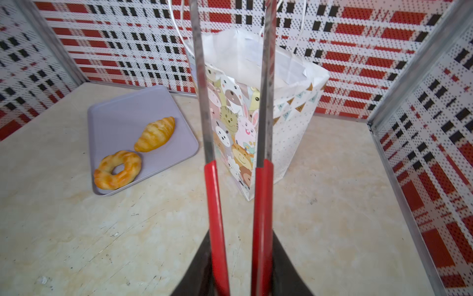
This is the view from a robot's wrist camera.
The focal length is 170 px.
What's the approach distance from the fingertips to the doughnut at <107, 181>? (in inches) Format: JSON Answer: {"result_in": 9.8}
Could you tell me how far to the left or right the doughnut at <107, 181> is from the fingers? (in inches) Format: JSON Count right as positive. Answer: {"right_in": -12.0}
